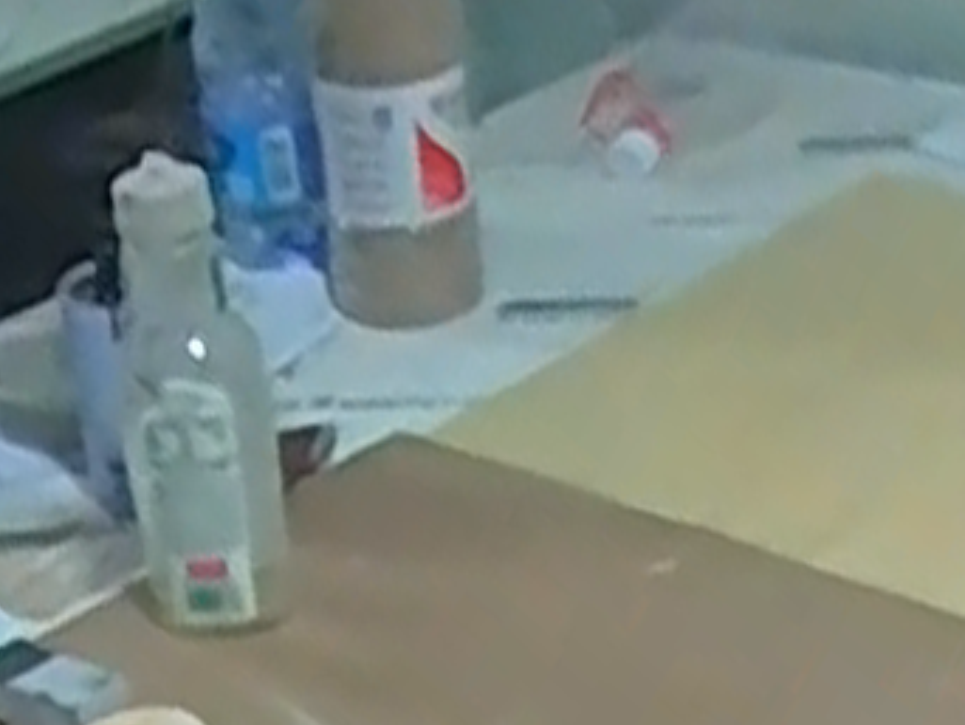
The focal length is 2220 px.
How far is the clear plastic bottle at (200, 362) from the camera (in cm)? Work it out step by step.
Endpoints: (158, 152), (227, 633)
Physical size ≈ 20.9 cm
Apparent size = √((227 - 158)² + (633 - 152)²) = 486 px
Distance = focal length × physical size / apparent size = 2220 × 20.9 / 486 = 95.5 cm
